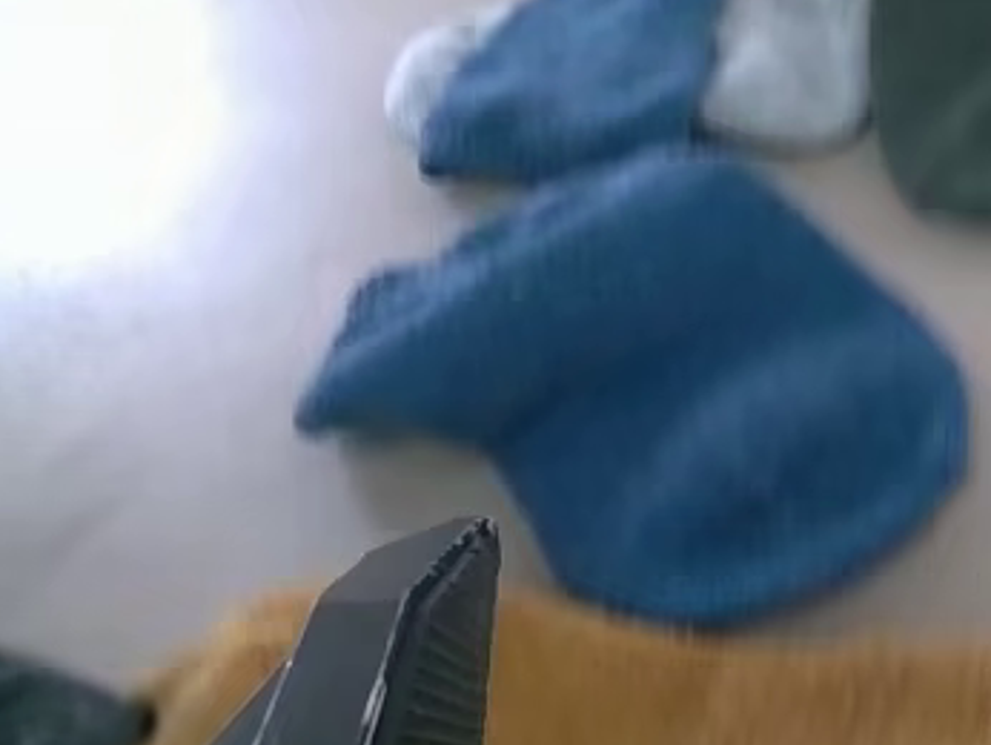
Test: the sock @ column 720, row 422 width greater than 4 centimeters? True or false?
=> true
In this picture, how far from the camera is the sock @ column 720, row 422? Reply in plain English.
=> The estimated depth of the sock @ column 720, row 422 from the camera is 19.8 centimeters.
